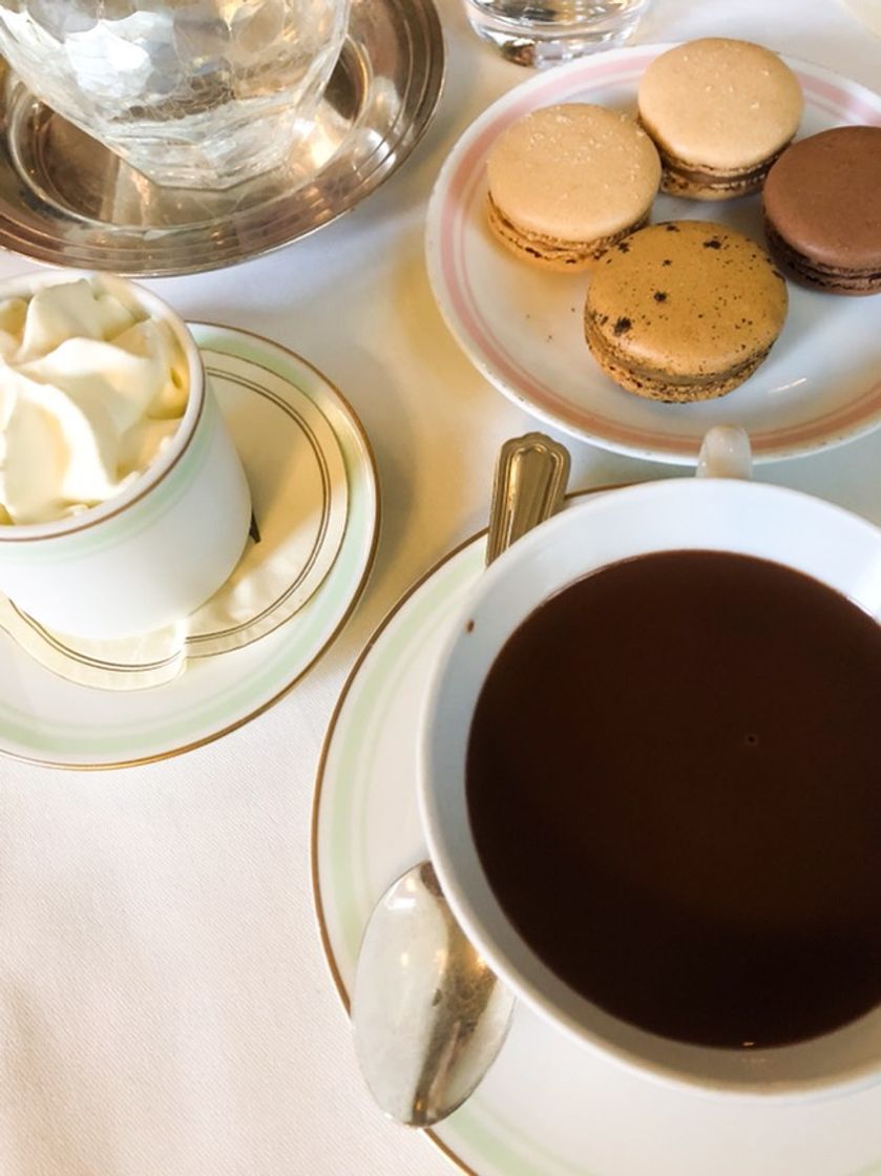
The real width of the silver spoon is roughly 0.029 m.
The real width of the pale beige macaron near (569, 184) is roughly 0.040 m.
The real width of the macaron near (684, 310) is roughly 0.043 m.
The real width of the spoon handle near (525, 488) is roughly 0.014 m.
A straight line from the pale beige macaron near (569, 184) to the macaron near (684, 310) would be 0.043 m long.
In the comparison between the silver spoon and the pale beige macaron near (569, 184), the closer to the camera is the silver spoon.
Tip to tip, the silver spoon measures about 0.122 m.
